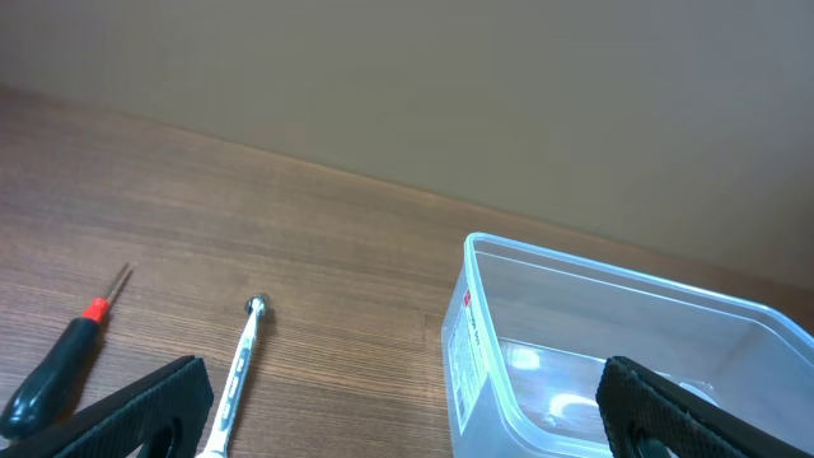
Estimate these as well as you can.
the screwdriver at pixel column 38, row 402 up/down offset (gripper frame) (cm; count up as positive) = -10.3
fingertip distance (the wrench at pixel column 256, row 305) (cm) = 24.4
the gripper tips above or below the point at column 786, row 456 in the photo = above
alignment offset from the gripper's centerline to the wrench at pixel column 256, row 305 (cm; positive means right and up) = -11.4, -11.5
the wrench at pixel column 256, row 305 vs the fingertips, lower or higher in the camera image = higher
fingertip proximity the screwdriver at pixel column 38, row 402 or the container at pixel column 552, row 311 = screwdriver
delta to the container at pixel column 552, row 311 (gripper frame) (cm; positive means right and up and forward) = 13.0, -15.7, 23.2
